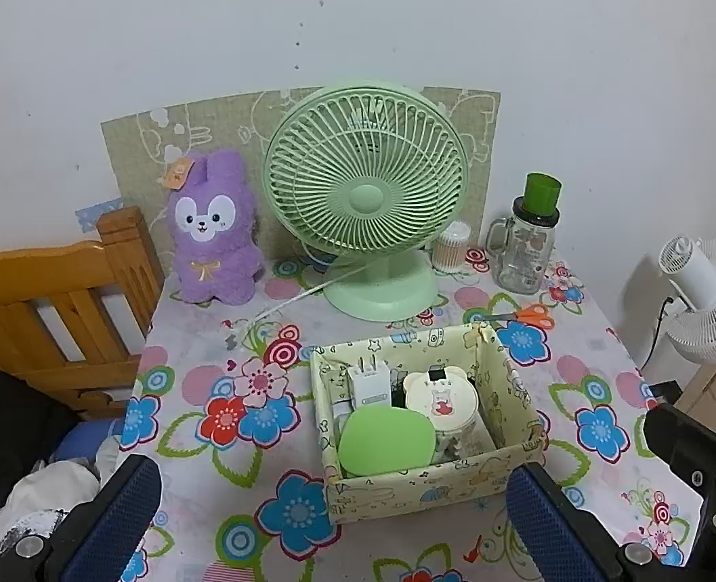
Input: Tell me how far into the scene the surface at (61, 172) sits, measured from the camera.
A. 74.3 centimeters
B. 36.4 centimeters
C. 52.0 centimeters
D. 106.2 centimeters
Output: C.
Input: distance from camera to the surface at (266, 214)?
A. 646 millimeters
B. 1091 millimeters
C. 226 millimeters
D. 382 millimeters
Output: A.
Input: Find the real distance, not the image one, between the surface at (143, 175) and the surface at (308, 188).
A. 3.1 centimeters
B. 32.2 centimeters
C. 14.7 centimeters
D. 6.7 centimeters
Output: B.
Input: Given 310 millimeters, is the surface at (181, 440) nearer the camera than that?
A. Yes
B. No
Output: B.
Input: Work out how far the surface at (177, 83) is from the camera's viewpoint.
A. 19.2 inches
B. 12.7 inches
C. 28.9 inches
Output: A.
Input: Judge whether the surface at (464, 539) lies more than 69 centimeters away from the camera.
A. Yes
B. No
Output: B.
